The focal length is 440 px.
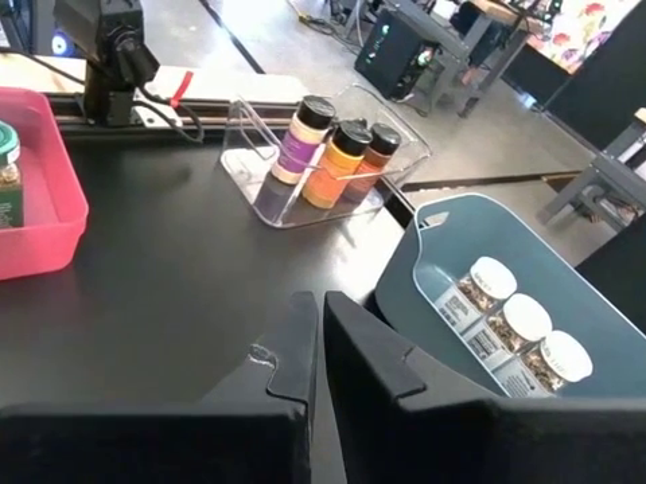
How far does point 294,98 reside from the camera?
0.79 metres

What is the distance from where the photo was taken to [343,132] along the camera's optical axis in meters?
0.53

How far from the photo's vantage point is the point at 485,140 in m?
3.71

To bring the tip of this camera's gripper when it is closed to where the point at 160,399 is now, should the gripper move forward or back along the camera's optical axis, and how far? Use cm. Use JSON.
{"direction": "forward", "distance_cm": 22.4}

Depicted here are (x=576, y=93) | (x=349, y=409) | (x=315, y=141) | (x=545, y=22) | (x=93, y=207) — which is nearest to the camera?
(x=349, y=409)

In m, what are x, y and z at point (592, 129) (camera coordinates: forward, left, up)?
(4.455, -2.609, 1.092)

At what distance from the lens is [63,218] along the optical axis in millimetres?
388

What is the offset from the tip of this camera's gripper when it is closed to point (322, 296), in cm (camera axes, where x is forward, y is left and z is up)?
(37.9, 0.3, -4.2)

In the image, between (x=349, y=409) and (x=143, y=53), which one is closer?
(x=349, y=409)

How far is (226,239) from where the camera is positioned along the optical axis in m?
0.48

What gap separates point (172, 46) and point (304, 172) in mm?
2495

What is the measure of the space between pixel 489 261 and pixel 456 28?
3.56 meters

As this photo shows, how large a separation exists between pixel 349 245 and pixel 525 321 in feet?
0.73

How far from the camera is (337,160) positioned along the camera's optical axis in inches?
21.43

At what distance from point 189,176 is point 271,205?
10.7 centimetres

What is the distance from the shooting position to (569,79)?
4.56 m

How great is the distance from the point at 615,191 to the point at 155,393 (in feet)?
10.62

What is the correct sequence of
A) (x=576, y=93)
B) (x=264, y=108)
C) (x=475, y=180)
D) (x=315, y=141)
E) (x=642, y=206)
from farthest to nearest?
(x=576, y=93), (x=475, y=180), (x=642, y=206), (x=264, y=108), (x=315, y=141)

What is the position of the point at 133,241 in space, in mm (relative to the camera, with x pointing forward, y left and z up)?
(427, 191, 1)

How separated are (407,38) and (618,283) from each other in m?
2.13

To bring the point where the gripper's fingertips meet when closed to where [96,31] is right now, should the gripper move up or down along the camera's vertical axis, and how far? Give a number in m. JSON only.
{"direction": "up", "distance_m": 0.222}

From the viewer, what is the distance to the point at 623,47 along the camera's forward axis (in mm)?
4180

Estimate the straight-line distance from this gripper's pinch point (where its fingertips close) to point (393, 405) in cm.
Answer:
4.9

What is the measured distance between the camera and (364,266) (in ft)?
1.82

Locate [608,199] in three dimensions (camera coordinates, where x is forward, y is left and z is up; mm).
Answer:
(2932, -1814, 270)

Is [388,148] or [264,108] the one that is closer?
[388,148]

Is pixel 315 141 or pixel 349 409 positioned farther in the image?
pixel 315 141
